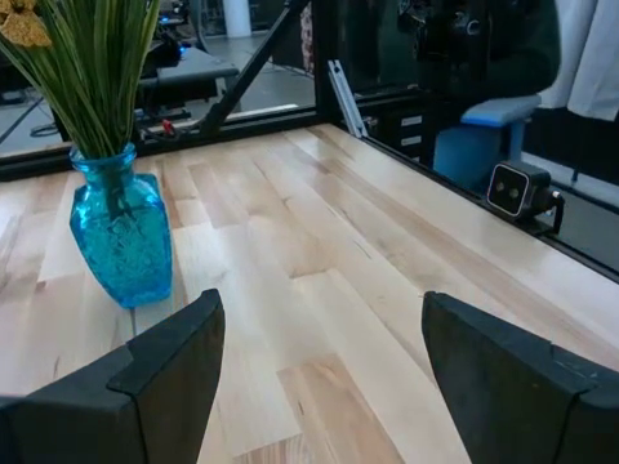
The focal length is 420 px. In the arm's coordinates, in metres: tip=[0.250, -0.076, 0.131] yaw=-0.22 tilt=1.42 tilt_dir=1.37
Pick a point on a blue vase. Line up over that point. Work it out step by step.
Blue vase: pixel (120, 235)
Where the gripper would land: below the picture
Offset right in the picture ≈ -0.141 m
Offset up in the picture ≈ 0.185 m
Picture right, in the arm's axes = (cos(yaw), sin(yaw)) = (cos(-0.22), sin(-0.22)) = (0.976, -0.218)
Picture up, in the arm's axes = (-sin(yaw), cos(yaw)) = (0.218, 0.976)
Move = offset right · picture right + offset up · picture up = -0.141 · (0.976, -0.218) + 0.185 · (0.218, 0.976) = (-0.097, 0.211) m
Goal = tip + move = (0.250, -0.076) + (-0.097, 0.211) = (0.153, 0.135) m
Distance to move = √((-0.097)² + 0.211²) = 0.232 m
Lined up before moving (within 0.02 m)? 0.232 ≥ 0.02, so no
